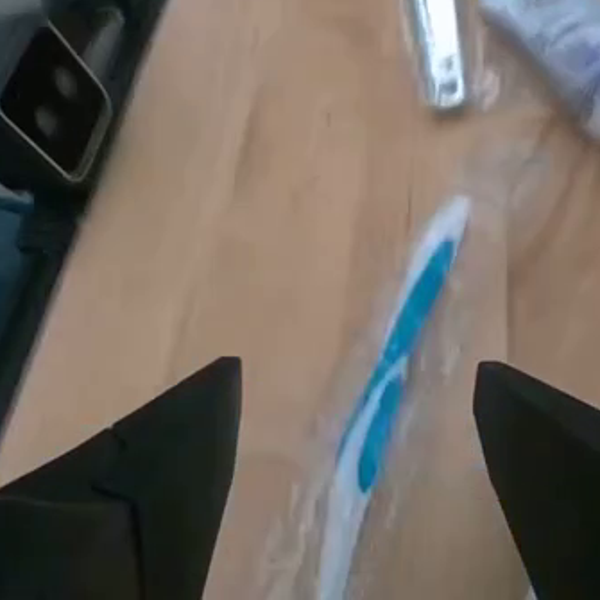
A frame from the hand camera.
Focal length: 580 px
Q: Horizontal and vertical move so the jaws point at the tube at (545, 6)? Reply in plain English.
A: Translate 65mm right and 74mm up.
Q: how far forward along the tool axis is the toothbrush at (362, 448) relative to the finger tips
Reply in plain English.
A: Close to 30mm.
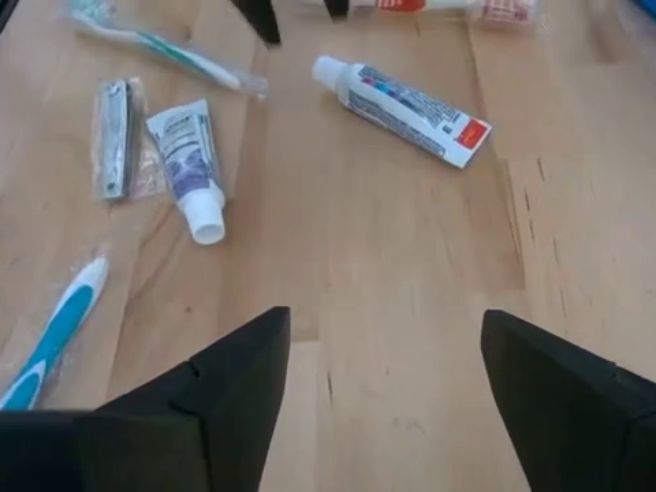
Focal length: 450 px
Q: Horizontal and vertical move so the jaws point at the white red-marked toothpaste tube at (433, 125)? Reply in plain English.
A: Translate 31mm right and 35mm up.
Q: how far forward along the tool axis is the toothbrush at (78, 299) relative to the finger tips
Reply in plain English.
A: Close to 86mm.
